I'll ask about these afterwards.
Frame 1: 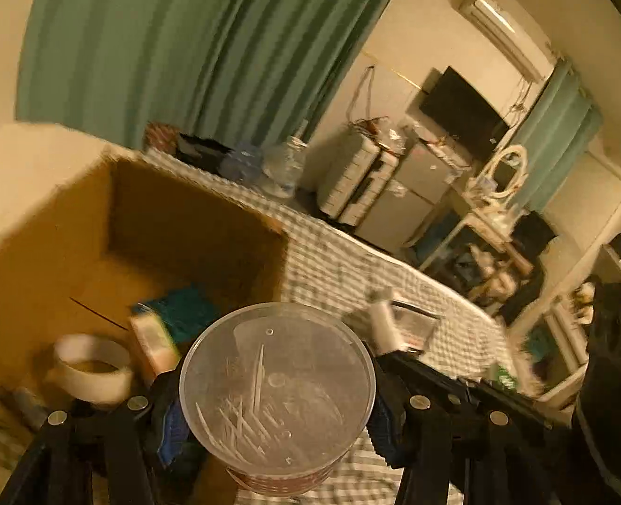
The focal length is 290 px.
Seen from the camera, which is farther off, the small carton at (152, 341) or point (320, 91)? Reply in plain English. It's point (320, 91).
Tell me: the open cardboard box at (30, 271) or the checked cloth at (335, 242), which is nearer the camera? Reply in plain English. The open cardboard box, I think.
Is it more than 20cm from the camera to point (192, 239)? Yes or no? yes
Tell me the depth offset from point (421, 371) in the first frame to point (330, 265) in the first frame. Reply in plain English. Depth difference is 40.7cm.
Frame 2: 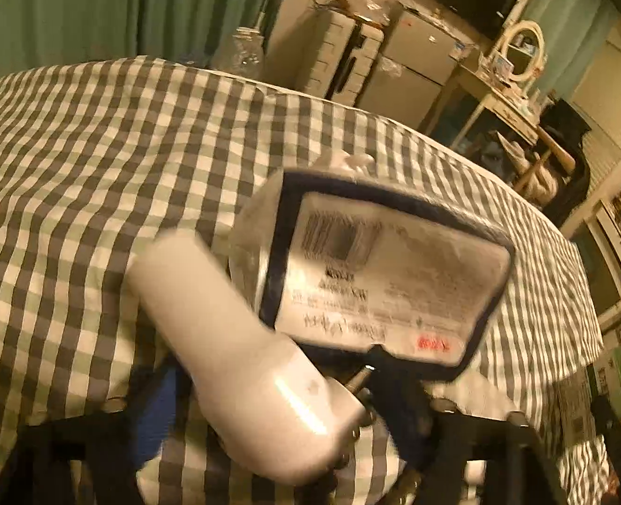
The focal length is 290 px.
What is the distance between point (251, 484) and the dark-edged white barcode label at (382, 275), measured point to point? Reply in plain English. It's about 9.8cm.
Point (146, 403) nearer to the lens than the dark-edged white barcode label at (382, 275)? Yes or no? yes
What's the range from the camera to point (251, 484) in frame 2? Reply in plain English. Point (251, 484) in frame 2 sits about 8.3cm away.
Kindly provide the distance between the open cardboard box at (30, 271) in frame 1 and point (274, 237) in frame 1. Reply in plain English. About 24.3cm apart.
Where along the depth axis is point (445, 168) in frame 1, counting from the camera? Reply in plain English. The camera is 170.5cm from point (445, 168) in frame 1.
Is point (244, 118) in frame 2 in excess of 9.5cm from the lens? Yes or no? yes
